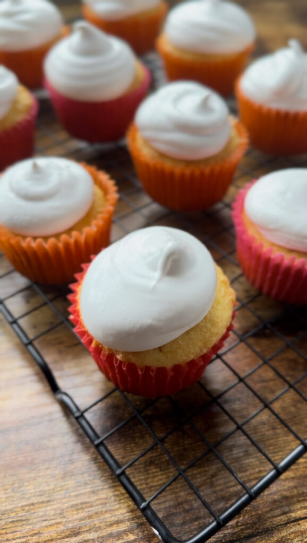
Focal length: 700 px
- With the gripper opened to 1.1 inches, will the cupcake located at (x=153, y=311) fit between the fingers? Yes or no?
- No
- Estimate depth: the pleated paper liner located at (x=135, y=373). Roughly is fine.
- 11 inches
